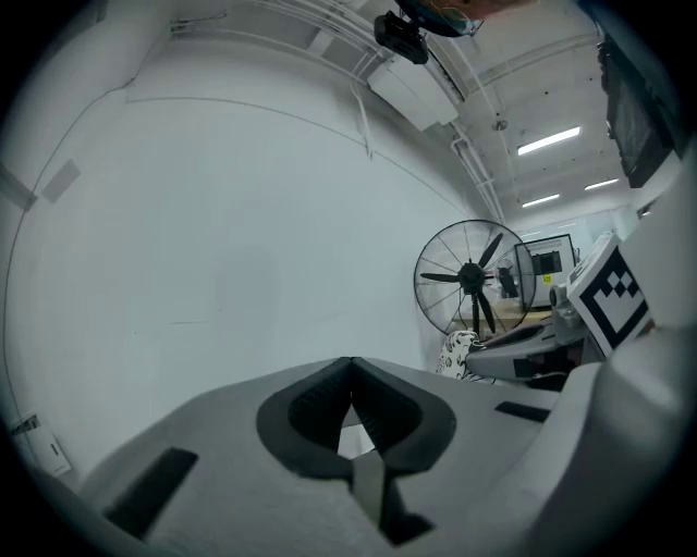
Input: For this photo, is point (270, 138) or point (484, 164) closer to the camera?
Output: It's point (270, 138).
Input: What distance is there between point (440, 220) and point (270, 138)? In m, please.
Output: About 1.747 meters apart.
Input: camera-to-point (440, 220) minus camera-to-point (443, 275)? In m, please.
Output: 0.690 meters farther.
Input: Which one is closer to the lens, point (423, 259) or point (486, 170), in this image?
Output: Point (423, 259) sits closer.
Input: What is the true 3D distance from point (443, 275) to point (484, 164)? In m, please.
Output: The distance is about 2.625 meters.
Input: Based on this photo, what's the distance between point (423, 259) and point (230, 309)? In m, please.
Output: That's roughly 1.156 meters.
